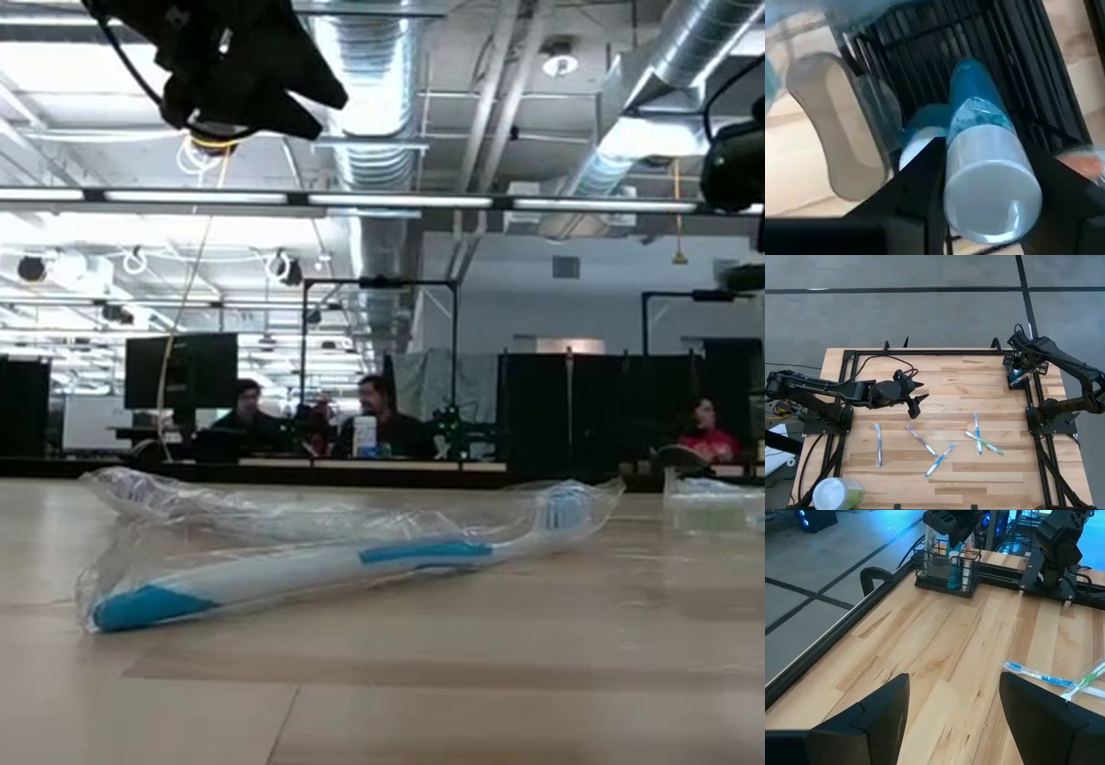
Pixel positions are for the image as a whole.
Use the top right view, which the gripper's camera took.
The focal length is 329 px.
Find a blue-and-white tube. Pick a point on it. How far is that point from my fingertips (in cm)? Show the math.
Where the fingertips would meet: pixel (981, 151), depth: about 10.9 cm
Blue-and-white tube: pixel (978, 155), depth: about 7.8 cm
Ahead = object depth - fingertip depth = 7.8 - 10.9 = -3.1 cm
Right of the fingertips: about -0.4 cm
Down from the fingertips: about -0.4 cm
Total distance = sqrt(ahead^2 + right^2 + down^2) = sqrt((-3.1)^2 + (-0.4)^2 + (-0.4)^2) = 3.2 cm
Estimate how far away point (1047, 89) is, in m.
0.20
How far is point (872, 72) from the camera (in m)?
0.21
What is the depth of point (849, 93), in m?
0.21
